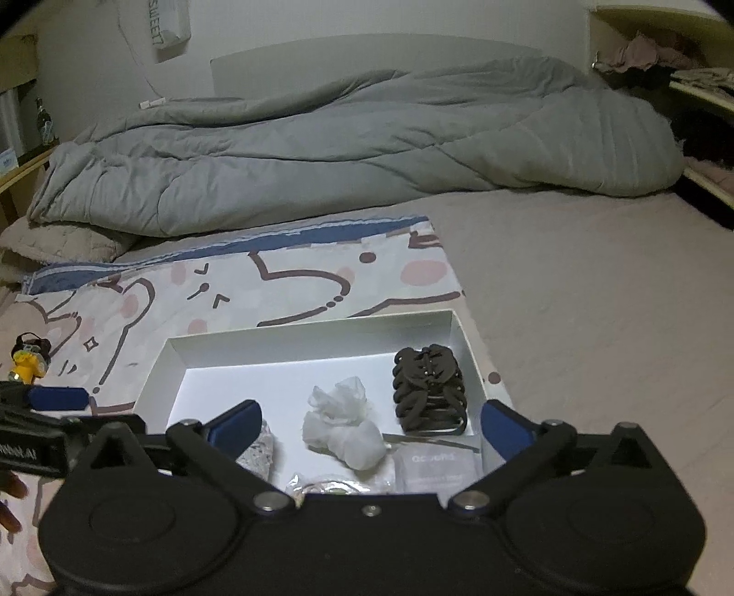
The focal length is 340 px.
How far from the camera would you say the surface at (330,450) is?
10.1 inches.
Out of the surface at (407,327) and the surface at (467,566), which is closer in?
The surface at (467,566).
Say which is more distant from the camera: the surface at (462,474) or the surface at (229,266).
The surface at (229,266).
